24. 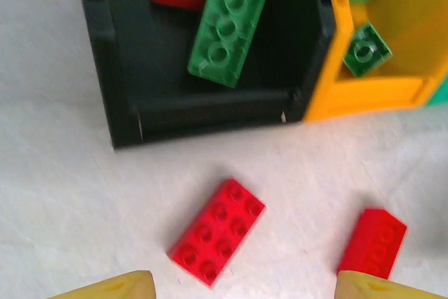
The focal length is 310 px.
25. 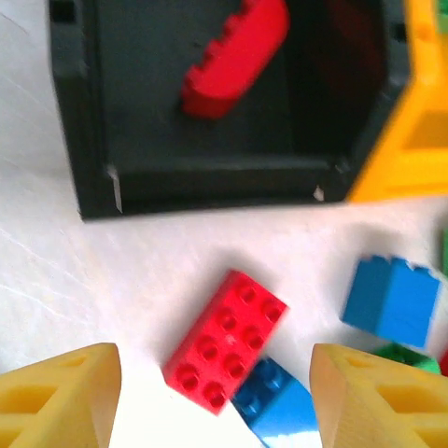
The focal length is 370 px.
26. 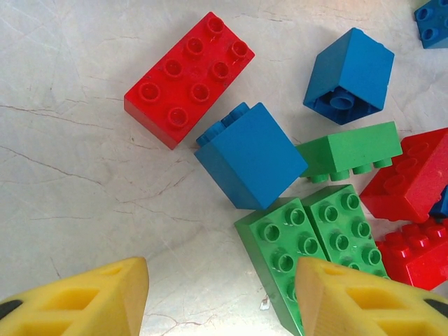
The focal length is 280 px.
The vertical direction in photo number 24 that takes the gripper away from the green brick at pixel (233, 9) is down.
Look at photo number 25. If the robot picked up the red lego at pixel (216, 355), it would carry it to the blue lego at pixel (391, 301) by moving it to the right in the frame.
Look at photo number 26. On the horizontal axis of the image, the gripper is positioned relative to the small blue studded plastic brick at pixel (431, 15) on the left.
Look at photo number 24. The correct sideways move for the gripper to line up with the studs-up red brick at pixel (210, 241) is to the left.
